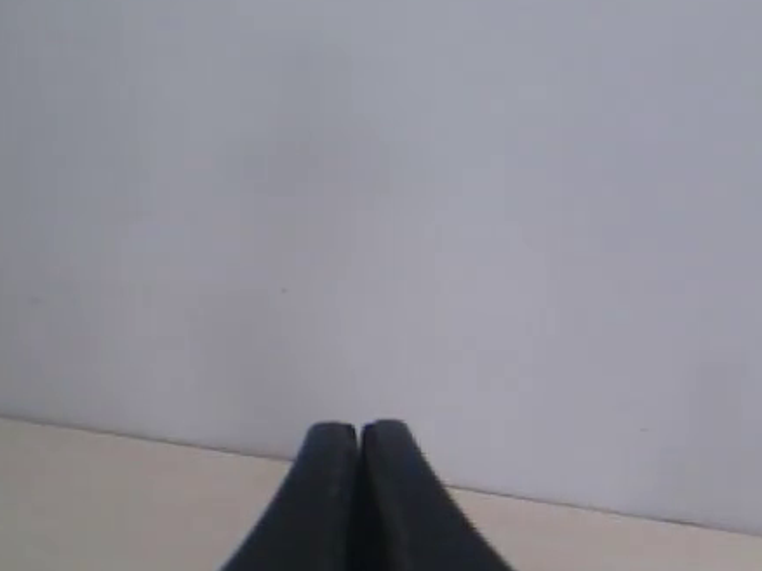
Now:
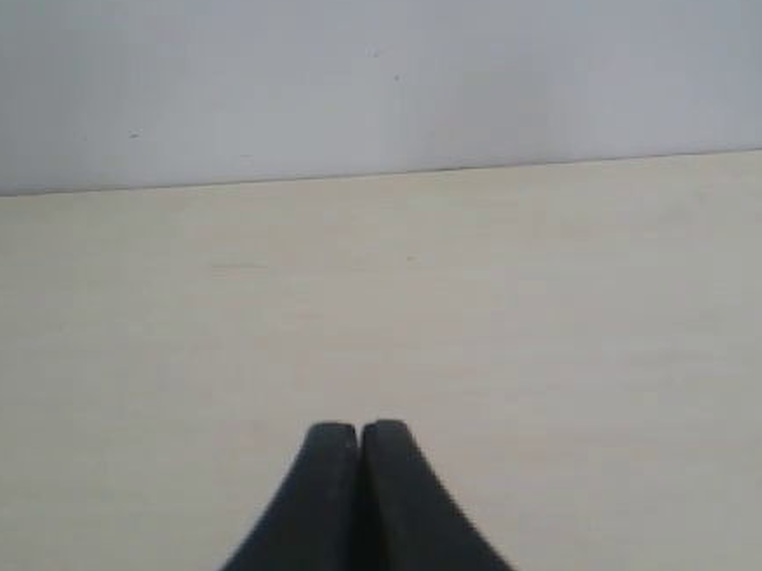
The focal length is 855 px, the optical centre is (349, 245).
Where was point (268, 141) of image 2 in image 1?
[514, 461]
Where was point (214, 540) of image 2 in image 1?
out of view
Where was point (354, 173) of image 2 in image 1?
[592, 506]
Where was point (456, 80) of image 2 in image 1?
[712, 450]
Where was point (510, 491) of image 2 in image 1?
out of view
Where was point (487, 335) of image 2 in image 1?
out of view
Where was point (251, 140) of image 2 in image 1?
[497, 456]
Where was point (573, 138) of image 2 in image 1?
out of view
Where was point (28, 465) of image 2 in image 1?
out of view
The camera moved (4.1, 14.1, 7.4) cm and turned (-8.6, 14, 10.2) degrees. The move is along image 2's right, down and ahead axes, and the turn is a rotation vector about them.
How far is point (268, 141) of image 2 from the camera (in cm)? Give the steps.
In image 1: (514, 461)
Lens distortion: small
With the camera's turn undone = (514, 461) rotated by (8.6, -14, -10.2) degrees = (325, 313)
Shift in y = 313 - 141 = 172 px
Pixels from centre = 313 - 245 = 68 px
Depth = (focal length * move down - pixels from centre * move ahead) / shift = (855 * 14.1 - 68 * 7.4) / 172 = (12055.5 - 503.2) / 172 = 11552.3 / 172 = 67.2 cm
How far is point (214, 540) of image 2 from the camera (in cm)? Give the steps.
In image 1: out of view, so can't triangulate
Depth: about 36.6 cm
